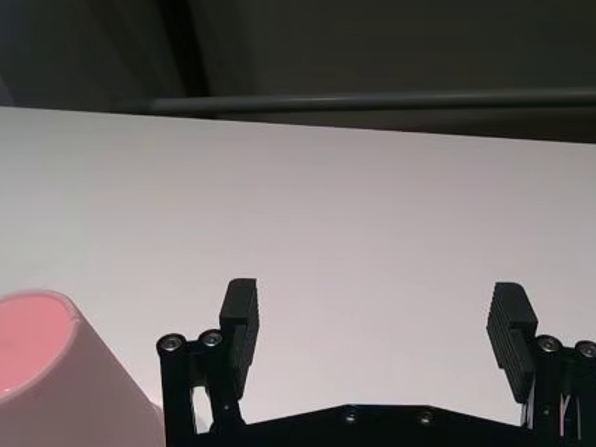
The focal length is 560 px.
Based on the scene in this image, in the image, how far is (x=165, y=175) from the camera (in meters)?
0.429

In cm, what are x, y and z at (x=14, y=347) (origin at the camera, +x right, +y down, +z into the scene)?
(-9.5, 4.2, 19.2)

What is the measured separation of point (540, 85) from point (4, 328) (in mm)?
861

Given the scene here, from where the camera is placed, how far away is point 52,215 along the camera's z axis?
16.14 inches

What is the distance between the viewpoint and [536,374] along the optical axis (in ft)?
0.456

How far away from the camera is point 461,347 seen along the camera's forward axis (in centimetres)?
26.2

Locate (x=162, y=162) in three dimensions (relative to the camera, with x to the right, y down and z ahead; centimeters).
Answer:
(-10.6, -4.8, 44.5)

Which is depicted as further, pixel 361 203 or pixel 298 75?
pixel 298 75

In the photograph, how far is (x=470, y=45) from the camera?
0.847 m

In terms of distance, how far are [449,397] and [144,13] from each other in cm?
85.3

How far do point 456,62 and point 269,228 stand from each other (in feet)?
2.087

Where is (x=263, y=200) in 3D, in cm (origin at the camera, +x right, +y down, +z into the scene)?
(-2.3, -1.6, 38.4)

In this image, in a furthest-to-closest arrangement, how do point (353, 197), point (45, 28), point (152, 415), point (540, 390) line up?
1. point (45, 28)
2. point (353, 197)
3. point (152, 415)
4. point (540, 390)

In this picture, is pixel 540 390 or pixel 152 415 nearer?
pixel 540 390

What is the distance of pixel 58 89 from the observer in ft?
2.402

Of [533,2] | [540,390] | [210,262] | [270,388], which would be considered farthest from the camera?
[533,2]

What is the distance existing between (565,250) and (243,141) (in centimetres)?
25.9

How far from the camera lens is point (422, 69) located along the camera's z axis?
892mm

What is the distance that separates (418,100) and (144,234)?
18.16 inches

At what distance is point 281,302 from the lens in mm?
306

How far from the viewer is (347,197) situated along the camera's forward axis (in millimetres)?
370

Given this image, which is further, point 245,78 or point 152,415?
point 245,78

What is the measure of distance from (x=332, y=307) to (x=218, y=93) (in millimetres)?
810
